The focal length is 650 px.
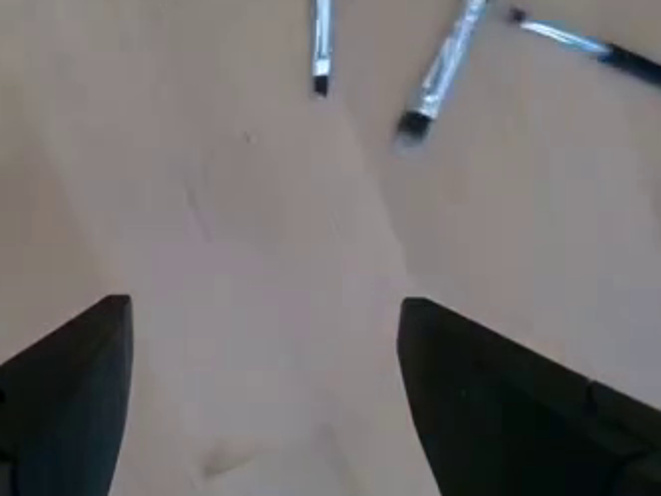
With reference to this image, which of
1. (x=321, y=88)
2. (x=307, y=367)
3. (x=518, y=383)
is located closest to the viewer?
(x=518, y=383)

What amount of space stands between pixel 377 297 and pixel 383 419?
0.046m

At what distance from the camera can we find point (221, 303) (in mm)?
215

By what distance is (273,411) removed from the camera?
0.229m

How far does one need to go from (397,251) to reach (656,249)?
0.332 ft

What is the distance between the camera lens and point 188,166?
7.92 inches

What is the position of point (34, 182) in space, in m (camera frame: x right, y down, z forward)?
(-0.091, -0.020, 0.187)

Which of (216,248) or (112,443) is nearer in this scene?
(112,443)

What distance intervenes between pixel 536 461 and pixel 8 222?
167 mm

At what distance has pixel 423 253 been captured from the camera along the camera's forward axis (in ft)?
0.767

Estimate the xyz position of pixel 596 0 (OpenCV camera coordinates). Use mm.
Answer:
(88, -84, 233)

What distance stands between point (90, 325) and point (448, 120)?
164 mm

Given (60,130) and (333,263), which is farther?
(333,263)

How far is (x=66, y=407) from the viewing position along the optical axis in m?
0.069

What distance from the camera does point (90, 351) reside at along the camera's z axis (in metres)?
0.079

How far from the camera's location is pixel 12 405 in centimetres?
6.4

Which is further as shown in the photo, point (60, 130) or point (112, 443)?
point (60, 130)

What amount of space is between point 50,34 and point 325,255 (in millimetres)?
113

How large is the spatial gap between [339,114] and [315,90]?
12mm

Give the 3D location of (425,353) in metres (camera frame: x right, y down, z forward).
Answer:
(0.013, 0.015, 0.100)

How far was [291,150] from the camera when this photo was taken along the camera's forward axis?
0.211 metres

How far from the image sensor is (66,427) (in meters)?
0.070

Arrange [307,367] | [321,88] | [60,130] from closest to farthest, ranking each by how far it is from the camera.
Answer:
1. [60,130]
2. [321,88]
3. [307,367]
